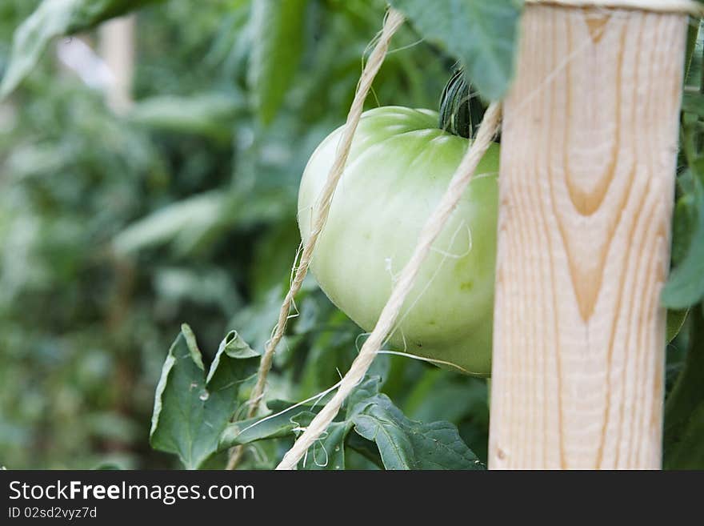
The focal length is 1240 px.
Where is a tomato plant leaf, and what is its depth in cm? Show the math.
Position in the image: (368, 436)
Edge pixels: (226, 427), (469, 448)
Size in pixels = sqrt((469 - 226)^2 + (448 - 427)^2) = 244 px
Real size: about 6.0 cm
Distance from the camera = focal length * real size / size in pixels = 1240 * 6.0 / 244 = 30.5 cm
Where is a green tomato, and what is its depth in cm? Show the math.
Position in the image: (392, 234)
Edge pixels: (363, 114), (462, 371)
Size in pixels = sqrt((462 - 363)^2 + (371 - 114)^2) = 275 px
Real size: about 6.4 cm
Distance from the camera = focal length * real size / size in pixels = 1240 * 6.4 / 275 = 28.9 cm
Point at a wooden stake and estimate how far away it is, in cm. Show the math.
Position in the image: (585, 239)
Edge pixels: (569, 467), (601, 9)
Size in pixels = sqrt((601 - 569)^2 + (467 - 9)^2) = 459 px
Real size: about 9.8 cm
Distance from the camera = focal length * real size / size in pixels = 1240 * 9.8 / 459 = 26.5 cm
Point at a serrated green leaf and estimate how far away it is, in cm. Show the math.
Position in the image: (198, 397)
Edge pixels: (174, 451), (233, 331)
Size in pixels = sqrt((233 - 174)^2 + (451 - 331)^2) = 134 px
Real size: about 3.6 cm
Distance from the camera = focal length * real size / size in pixels = 1240 * 3.6 / 134 = 33.3 cm
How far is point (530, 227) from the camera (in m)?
0.266
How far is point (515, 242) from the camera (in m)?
0.268
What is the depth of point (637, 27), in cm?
26.0
